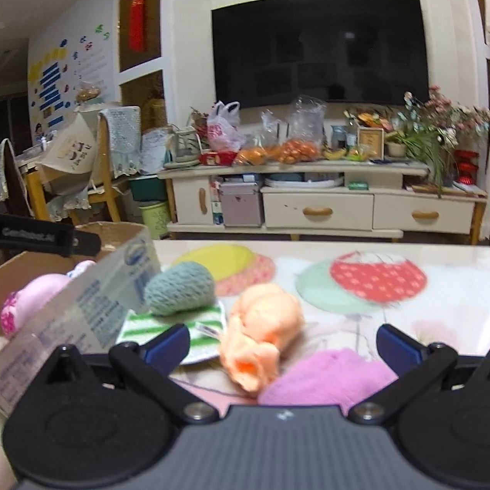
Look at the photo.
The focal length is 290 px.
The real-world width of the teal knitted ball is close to 47 mm.
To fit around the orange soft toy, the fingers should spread 53 mm.
